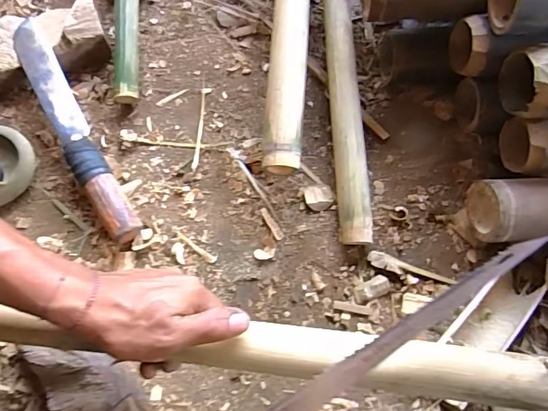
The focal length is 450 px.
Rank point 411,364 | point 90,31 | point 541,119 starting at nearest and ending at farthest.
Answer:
point 411,364 < point 541,119 < point 90,31

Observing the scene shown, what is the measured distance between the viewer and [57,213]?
1.745ft

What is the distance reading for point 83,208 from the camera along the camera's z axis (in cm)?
53.0

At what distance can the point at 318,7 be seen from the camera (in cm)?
63.0

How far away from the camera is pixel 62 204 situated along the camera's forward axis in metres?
0.53

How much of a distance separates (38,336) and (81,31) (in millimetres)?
394

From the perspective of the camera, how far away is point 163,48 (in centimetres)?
61.5

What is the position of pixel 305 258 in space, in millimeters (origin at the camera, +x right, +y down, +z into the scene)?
(35, 59, 505)

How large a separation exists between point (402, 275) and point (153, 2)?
1.694 ft

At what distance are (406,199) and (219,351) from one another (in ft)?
0.95

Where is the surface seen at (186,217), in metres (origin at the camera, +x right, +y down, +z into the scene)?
(-0.102, 0.013, 0.519)

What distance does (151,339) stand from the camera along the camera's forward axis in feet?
1.03

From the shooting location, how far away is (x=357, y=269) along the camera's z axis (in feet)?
1.64

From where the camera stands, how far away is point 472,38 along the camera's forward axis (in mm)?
458

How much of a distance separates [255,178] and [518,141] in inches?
11.69

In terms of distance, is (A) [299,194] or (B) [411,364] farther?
(A) [299,194]

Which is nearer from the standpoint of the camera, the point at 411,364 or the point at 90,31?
the point at 411,364

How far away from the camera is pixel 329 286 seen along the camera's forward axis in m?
0.49

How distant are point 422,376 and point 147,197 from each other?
13.74 inches

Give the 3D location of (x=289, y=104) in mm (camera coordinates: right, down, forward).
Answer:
(17, -111, 479)

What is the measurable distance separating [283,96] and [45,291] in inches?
11.86

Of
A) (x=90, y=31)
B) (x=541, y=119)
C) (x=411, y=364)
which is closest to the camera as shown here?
(x=411, y=364)

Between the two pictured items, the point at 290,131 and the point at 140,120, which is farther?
the point at 140,120
